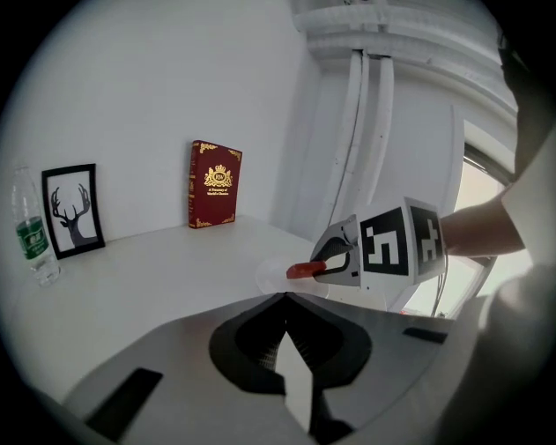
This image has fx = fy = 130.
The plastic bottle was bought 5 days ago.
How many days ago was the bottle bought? The bottle was bought 5 days ago.
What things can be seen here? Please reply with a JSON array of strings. ["plastic bottle with a green label", "framed deer picture", "dark red book", "gripper with black-and-white markers", "red object", "pale plate", "white table", "person's arm", "white pipes"]
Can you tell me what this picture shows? A wide-angle view of a white table with a bottle, a framed deer picture and a dark red book, while a hand-held gripper with black-and-white markers holds a red object over a pale plate.
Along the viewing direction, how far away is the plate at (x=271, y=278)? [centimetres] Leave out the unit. 25.7
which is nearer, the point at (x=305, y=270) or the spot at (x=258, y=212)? point at (x=305, y=270)
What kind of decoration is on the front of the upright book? Gold crest and ornate corners
